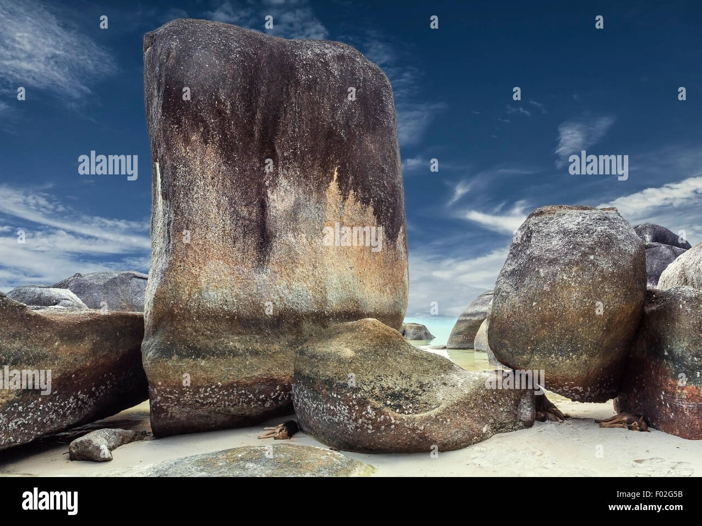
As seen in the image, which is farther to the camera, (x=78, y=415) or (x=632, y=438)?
(x=78, y=415)

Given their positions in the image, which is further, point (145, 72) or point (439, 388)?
point (145, 72)

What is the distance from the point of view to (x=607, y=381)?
4.56 meters

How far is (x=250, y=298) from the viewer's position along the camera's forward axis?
17.2 feet

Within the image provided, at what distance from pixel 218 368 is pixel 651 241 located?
16.0m

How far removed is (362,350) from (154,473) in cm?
180

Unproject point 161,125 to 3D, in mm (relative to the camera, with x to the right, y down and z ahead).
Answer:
(-1754, -1277, 5250)

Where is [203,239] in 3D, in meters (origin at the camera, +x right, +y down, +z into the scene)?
(-1.35, -0.22, 5.18)

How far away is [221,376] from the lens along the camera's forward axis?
505 cm

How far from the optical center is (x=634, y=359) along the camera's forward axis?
4534 millimetres

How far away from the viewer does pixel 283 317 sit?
536cm

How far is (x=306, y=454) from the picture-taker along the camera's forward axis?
3776mm

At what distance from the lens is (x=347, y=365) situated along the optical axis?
4.49m

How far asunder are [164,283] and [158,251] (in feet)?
1.69

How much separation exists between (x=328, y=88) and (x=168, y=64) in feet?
5.19

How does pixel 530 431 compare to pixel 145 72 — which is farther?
pixel 145 72

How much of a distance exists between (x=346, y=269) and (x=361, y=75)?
6.95 ft

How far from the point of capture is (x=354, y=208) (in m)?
5.95

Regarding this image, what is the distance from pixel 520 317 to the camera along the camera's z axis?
4.45 m

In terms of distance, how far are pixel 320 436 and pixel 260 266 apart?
1.69 meters

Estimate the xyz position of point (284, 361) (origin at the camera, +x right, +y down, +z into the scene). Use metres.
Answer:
(-0.62, 0.91, 5.26)
